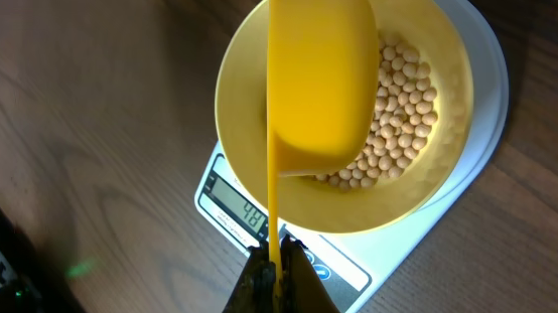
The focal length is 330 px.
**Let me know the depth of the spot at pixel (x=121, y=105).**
32.8 centimeters

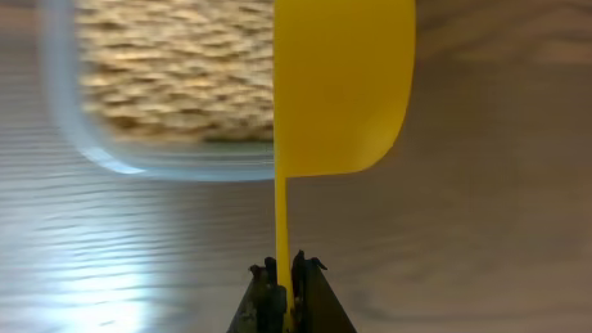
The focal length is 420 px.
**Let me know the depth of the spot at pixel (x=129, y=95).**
19.1 centimeters

